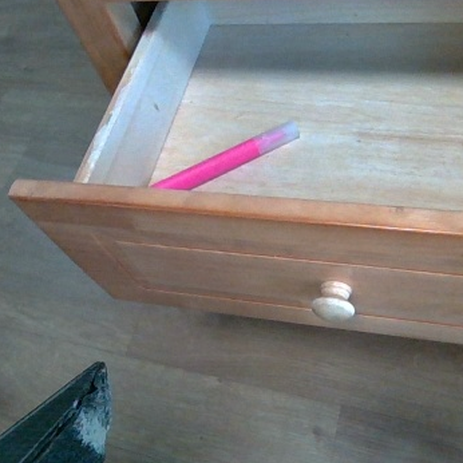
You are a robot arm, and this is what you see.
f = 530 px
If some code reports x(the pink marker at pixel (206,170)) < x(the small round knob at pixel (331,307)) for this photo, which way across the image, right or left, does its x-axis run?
right
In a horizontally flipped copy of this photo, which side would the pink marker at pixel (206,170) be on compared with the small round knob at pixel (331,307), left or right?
right
